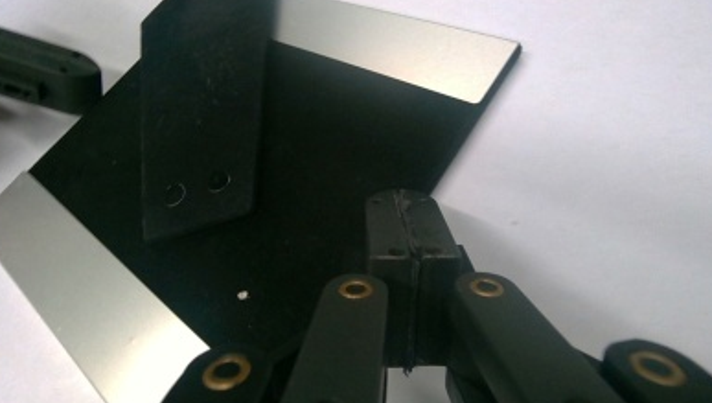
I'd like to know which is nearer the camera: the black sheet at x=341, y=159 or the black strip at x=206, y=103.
the black sheet

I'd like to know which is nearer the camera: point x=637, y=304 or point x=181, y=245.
point x=637, y=304

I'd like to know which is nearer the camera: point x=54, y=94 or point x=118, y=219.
point x=118, y=219

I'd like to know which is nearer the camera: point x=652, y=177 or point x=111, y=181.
point x=652, y=177

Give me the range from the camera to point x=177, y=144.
13.3 cm

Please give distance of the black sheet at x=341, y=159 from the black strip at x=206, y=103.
6.1 cm

